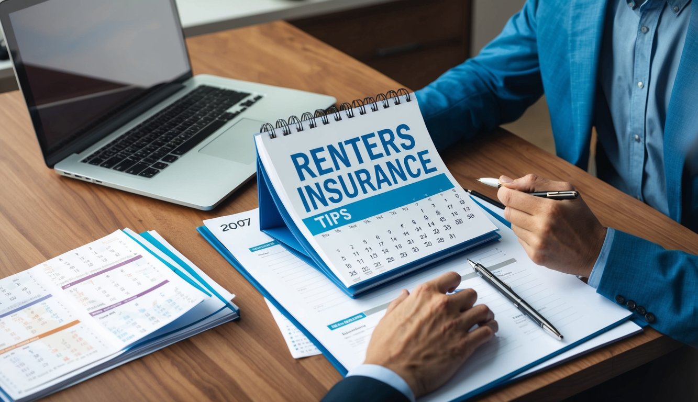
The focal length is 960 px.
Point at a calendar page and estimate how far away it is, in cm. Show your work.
Location: (370, 190)
Endpoints: (255, 136), (482, 238)
Apparent span = √((482 − 255)² + (238 − 136)²) = 249 px
Physical span ≈ 28.8 cm
Distance = focal length × physical span / apparent span = 960 × 28.8 / 249 = 111.0 cm
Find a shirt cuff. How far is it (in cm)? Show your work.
Location: (601, 259)
Endpoints: (592, 287), (612, 229)
Apparent span = √((612 − 592)² + (287 − 229)²) = 61 px
Physical span ≈ 6.8 cm
Distance = focal length × physical span / apparent span = 960 × 6.8 / 61 = 107.0 cm
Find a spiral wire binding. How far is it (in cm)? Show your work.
Location: (336, 112)
Endpoints: (259, 131), (409, 93)
Apparent span = √((409 − 259)² + (131 − 93)²) = 155 px
Physical span ≈ 18.5 cm
Distance = focal length × physical span / apparent span = 960 × 18.5 / 155 = 114.6 cm
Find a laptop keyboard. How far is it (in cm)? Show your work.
Location: (170, 131)
Endpoints: (84, 162), (259, 95)
Apparent span = √((259 − 84)² + (162 − 95)²) = 187 px
Physical span ≈ 26.9 cm
Distance = focal length × physical span / apparent span = 960 × 26.9 / 187 = 138.1 cm
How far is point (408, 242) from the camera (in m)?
1.098
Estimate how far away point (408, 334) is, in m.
0.986
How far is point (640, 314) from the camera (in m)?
1.038
